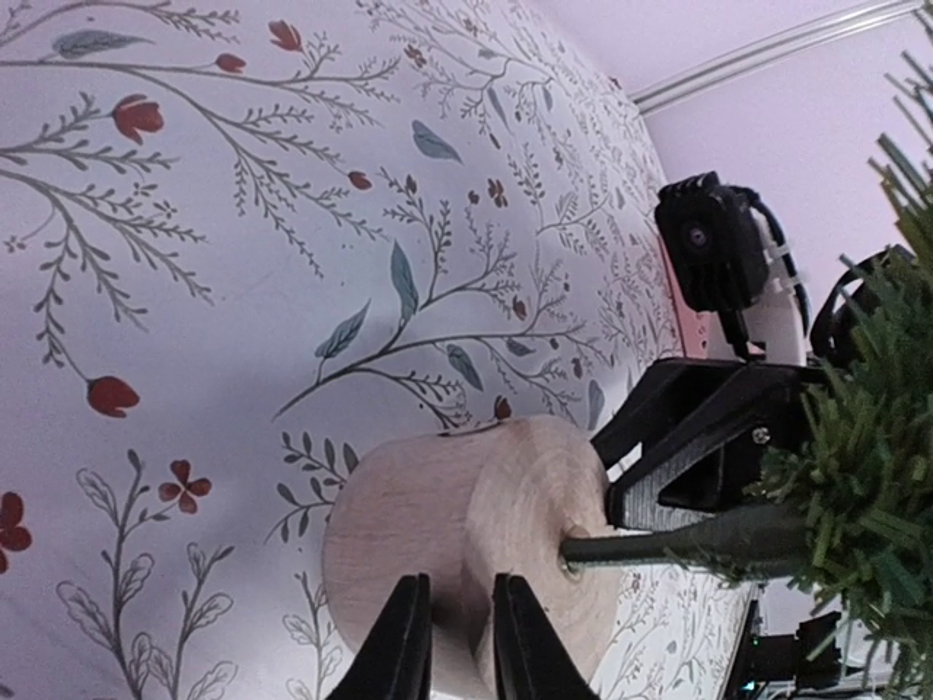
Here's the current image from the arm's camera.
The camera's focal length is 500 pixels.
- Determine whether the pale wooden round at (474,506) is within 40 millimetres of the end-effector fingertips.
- Yes
